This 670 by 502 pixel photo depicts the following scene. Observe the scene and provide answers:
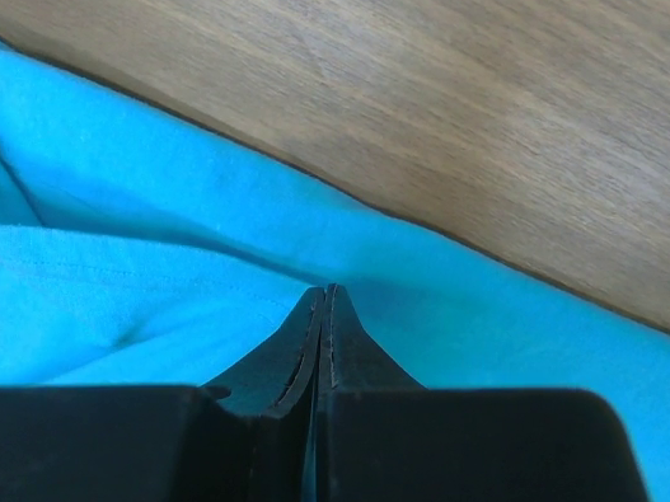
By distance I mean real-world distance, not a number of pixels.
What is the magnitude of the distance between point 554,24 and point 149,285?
0.495 feet

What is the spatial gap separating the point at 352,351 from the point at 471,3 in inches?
3.96

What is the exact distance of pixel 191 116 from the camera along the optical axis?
16.5cm

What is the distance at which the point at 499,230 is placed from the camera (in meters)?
0.153

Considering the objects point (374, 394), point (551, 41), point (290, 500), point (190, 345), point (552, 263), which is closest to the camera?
point (374, 394)

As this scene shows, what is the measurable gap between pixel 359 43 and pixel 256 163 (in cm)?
4.8

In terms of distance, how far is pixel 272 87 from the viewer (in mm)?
155

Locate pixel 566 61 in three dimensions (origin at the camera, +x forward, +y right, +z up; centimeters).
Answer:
(13.3, 6.3, 5.1)

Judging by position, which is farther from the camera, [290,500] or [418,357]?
[418,357]

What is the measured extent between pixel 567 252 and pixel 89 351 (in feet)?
0.574

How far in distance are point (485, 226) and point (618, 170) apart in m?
0.040

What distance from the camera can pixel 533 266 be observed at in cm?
15.4

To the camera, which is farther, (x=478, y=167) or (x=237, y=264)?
(x=237, y=264)

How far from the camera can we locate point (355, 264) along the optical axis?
6.33 inches

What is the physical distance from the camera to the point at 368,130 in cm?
15.2

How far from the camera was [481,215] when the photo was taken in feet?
0.500

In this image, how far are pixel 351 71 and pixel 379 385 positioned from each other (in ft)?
0.334

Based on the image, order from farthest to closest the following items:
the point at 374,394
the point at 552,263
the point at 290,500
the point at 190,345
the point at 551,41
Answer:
the point at 190,345 → the point at 552,263 → the point at 551,41 → the point at 290,500 → the point at 374,394

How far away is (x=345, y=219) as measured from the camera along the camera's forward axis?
6.20 inches

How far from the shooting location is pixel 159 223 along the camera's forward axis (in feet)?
0.566

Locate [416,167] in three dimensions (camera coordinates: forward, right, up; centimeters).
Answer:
(15.2, 2.5, 2.6)

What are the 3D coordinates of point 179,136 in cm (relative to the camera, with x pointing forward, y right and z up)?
(16.1, -5.0, 3.7)

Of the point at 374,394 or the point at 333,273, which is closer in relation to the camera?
the point at 374,394
